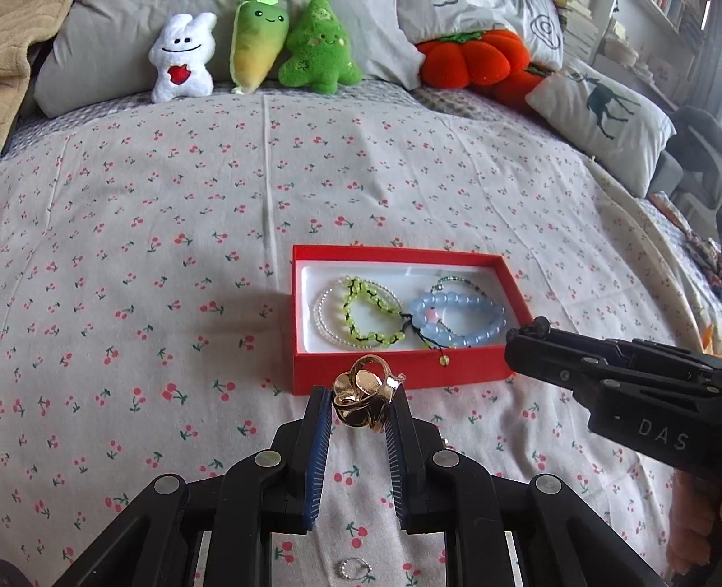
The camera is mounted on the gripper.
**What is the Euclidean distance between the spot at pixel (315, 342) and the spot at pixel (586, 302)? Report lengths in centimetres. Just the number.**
33.0

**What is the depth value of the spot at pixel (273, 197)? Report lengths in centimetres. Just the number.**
33.8

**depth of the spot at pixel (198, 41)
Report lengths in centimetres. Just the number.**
39.8

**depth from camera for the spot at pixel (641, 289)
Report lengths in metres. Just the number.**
0.371

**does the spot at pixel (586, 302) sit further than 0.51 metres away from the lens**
No.

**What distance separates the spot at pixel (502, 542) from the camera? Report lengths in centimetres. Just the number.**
4.9

